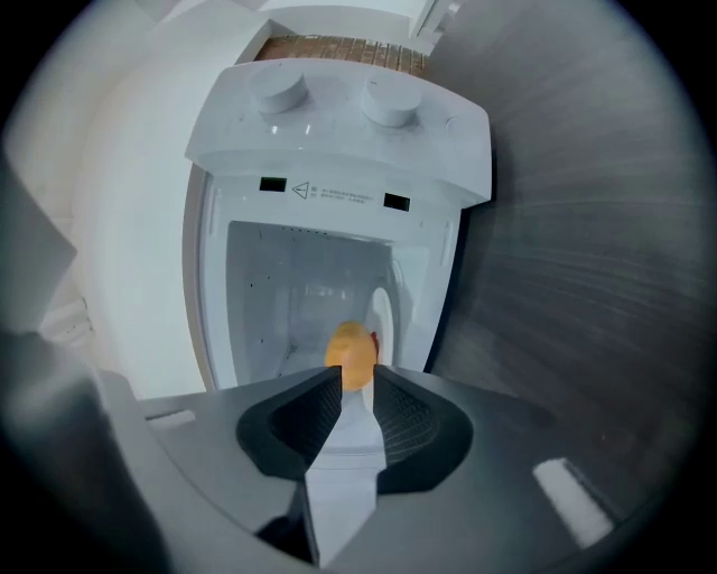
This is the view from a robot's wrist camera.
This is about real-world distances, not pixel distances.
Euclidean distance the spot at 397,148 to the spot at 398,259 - 0.138 m
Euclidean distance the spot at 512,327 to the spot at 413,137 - 0.152 m
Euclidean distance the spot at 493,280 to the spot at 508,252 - 0.026 m
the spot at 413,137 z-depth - 0.091 m
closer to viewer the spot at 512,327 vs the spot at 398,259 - the spot at 512,327
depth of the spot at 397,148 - 0.093 m
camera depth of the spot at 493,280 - 0.120 m
